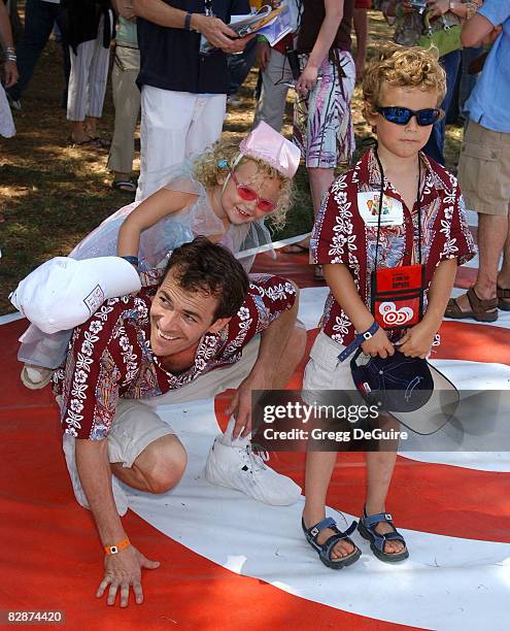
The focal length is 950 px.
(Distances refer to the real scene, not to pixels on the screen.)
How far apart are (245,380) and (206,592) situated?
2.24 ft

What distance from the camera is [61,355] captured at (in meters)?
2.63

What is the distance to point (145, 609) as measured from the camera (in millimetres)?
2357

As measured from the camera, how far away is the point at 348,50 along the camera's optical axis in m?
4.59

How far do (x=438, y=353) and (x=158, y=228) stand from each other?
4.88 feet

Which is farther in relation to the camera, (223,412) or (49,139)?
(49,139)

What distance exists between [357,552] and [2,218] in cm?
347

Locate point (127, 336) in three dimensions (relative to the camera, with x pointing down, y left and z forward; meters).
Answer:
(0.05, 0.32, 2.41)

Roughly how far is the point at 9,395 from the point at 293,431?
1.03 meters

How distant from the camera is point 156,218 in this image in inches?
116

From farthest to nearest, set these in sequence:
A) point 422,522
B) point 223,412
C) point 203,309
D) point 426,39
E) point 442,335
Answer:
point 426,39
point 442,335
point 223,412
point 422,522
point 203,309

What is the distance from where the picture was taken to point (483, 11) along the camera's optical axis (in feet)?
13.1

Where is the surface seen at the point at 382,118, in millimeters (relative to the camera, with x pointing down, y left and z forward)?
(-527, -341, 2533)

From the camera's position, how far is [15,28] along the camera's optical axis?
997cm

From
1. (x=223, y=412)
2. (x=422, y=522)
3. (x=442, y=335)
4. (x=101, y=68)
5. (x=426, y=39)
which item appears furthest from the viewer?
(x=101, y=68)

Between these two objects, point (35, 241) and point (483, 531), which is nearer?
point (483, 531)

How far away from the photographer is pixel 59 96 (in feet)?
27.5

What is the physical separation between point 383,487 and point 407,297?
55cm

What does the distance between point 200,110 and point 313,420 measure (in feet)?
6.59

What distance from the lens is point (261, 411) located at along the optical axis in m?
3.00

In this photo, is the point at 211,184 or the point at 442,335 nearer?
the point at 211,184

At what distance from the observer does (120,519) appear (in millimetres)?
2469

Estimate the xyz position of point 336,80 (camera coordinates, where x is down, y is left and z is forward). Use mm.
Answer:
(-1109, -385, 4492)
